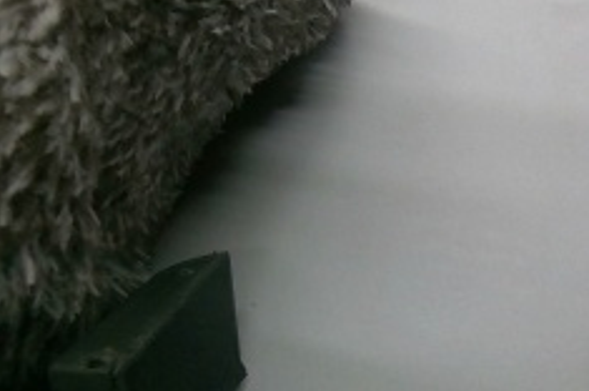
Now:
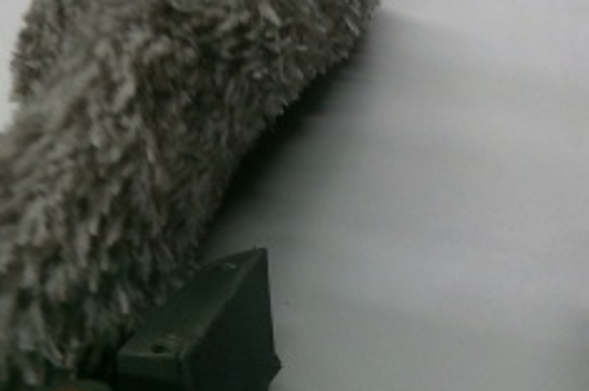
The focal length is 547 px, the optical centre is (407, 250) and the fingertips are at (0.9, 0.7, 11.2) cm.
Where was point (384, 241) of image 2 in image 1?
[363, 240]
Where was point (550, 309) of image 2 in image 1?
[545, 312]
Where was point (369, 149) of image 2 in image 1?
[347, 144]
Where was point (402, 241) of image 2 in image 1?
[382, 241]
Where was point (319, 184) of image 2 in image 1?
[290, 180]
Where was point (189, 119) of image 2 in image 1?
[131, 69]
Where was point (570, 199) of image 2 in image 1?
[563, 198]
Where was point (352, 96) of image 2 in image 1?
[326, 90]
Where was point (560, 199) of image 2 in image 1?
[553, 197]
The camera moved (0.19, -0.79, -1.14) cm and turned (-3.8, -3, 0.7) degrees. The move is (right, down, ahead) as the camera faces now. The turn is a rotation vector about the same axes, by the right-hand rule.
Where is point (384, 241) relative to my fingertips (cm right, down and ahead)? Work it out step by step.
In image 1: (363, 240)
Lens distortion: small
With the camera's turn undone = (363, 240) rotated by (3.8, 3, -0.7) degrees = (391, 204)
Shift in y = 204 - 241 = -37 px
Pixels from centre = 204 - 250 = -46 px
Depth = (focal length * move down - pixels from centre * move ahead) / shift = (547 * (-0.79) - (-46) * (-1.14)) / (-37) = (-432.13 - 52.44) / (-37) = -484.57 / (-37) = 13.1 cm
Right of the camera = (x - centre x) * depth / focal length = (384 - 407) * 13.1 / 547 = -0.6 cm
Down from the camera = (y - centre y) * depth / focal length = (241 - 250) * 13.1 / 547 = -0.2 cm
Offset = (right, down, depth) - fingertips = (-0.6, -0.2, 13.1) - (0.9, 0.7, 11.2) = (-1.5, -0.9, 1.9) cm
Between the fingers? no
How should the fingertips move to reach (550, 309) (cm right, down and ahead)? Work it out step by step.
In image 1: (545, 312)
Lens distortion: small
With the camera's turn undone = (545, 312) rotated by (3.8, 3, -0.7) degrees = (576, 274)
Shift in y = 274 - 309 = -35 px
Pixels from centre = 274 - 250 = 24 px
Depth = (focal length * move down - pixels from centre * move ahead) / shift = (547 * (-0.79) - 24 * (-1.14)) / (-35) = (-432.13 - (-27.36)) / (-35) = -404.77 / (-35) = 11.6 cm
Right of the camera = (x - centre x) * depth / focal length = (550 - 407) * 11.6 / 547 = 3.0 cm
Down from the camera = (y - centre y) * depth / focal length = (309 - 250) * 11.6 / 547 = 1.3 cm
Offset = (right, down, depth) - fingertips = (3.0, 1.3, 11.6) - (0.9, 0.7, 11.2) = (2.1, 0.6, 0.4) cm
Between the fingers? maybe
